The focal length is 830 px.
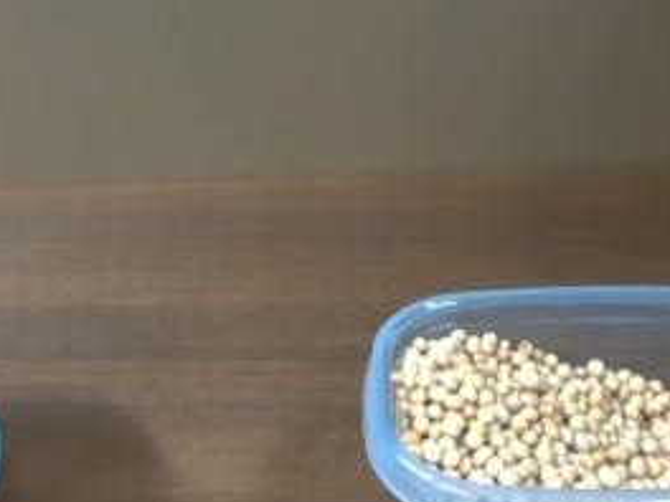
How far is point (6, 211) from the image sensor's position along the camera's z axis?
0.604 m

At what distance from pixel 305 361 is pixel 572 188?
0.265m

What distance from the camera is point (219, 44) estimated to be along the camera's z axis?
582mm

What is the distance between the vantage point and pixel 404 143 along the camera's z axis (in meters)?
0.619

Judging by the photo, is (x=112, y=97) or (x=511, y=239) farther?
(x=112, y=97)

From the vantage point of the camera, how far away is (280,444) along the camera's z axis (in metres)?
0.378

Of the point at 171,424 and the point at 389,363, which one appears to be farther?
the point at 171,424

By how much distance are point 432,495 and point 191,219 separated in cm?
36.2

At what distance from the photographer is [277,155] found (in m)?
0.627

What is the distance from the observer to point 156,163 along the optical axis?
0.633m

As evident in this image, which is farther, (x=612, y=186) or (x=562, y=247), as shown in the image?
(x=612, y=186)

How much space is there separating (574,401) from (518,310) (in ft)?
0.137

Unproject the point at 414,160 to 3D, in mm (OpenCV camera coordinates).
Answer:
(60, -69, 627)

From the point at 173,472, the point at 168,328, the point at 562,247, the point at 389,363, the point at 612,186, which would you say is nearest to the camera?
the point at 389,363

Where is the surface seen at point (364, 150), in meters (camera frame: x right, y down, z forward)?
(0.022, -0.077, 0.623)

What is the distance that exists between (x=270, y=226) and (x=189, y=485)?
9.34 inches

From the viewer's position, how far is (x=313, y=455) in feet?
1.215

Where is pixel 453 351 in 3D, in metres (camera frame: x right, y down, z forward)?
(0.045, 0.038, 0.322)

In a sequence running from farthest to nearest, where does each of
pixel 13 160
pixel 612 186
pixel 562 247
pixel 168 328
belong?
pixel 13 160 > pixel 612 186 > pixel 562 247 > pixel 168 328

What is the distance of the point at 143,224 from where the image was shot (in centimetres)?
57.6

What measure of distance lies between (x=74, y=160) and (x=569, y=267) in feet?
1.238

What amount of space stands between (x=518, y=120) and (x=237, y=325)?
27.7cm

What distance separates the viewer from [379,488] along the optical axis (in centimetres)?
35.2
